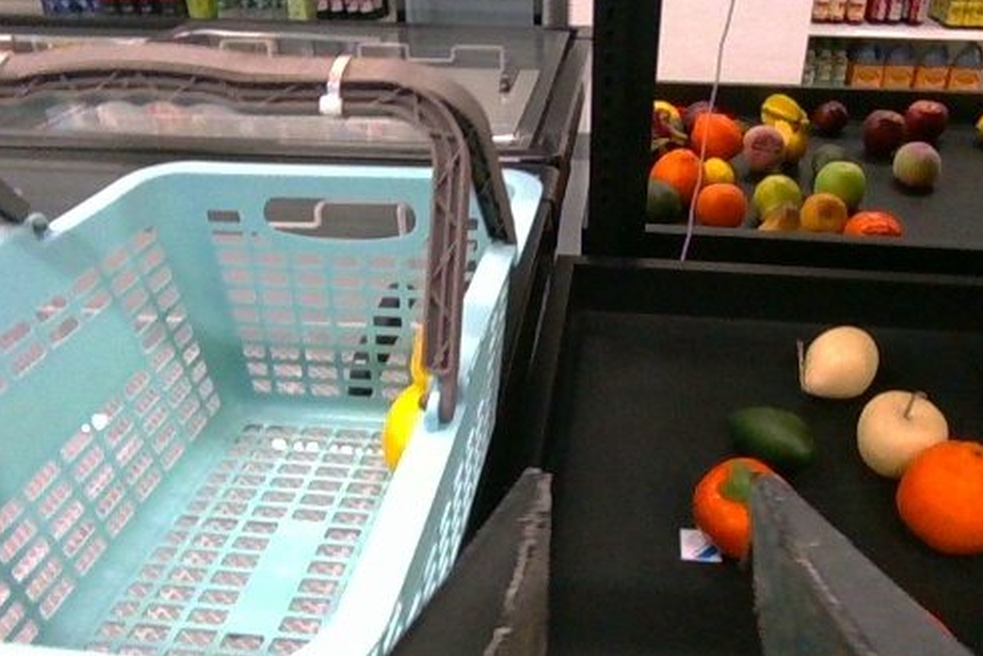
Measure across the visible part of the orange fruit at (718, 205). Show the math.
True size: about 8.0 cm
Edges: (696, 205), (748, 205)
Size in pixels = 748 - 696 = 52 px
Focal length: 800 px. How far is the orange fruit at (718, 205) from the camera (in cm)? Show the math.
Distance from the camera = focal length * true size / size in pixels = 800 * 8.0 / 52 = 123.1 cm
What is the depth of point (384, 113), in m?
0.306
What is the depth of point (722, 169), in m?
1.347
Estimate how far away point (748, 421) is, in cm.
78.8
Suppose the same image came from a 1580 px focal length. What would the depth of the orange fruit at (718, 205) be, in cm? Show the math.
Distance from the camera = focal length * true size / size in pixels = 1580 * 8.0 / 52 = 243.1 cm
